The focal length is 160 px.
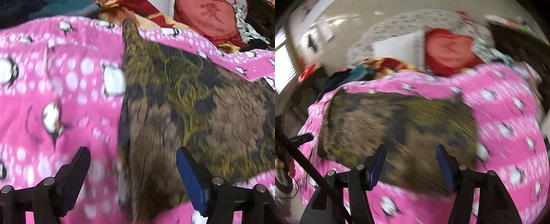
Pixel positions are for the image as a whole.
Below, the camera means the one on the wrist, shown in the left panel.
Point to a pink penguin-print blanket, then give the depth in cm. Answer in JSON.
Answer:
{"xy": [19, 94], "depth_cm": 17.3}

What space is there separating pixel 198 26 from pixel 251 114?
22.63 inches

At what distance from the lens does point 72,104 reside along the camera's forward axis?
0.190 metres

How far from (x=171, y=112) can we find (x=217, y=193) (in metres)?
0.125

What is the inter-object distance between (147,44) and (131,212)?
0.666 feet

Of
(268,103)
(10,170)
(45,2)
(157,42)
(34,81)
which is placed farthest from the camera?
(45,2)

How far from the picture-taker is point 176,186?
0.531 ft

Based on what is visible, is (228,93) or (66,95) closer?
(66,95)

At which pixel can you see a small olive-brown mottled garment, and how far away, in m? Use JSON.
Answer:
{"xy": [199, 111], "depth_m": 0.200}

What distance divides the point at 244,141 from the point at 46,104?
295 millimetres

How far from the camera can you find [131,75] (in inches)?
7.16

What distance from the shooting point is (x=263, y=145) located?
227 millimetres

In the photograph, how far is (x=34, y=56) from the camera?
0.179 m

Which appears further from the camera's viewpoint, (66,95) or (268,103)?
(268,103)

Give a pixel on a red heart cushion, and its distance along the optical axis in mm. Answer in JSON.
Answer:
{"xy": [207, 11], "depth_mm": 590}

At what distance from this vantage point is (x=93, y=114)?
0.627 ft

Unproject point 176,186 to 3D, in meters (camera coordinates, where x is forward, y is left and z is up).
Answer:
(0.162, -0.045, -0.084)

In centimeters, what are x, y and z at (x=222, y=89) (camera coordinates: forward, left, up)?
(21.7, -13.1, 3.4)

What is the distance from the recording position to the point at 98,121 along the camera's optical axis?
0.188 meters

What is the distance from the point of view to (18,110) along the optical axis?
0.168 m
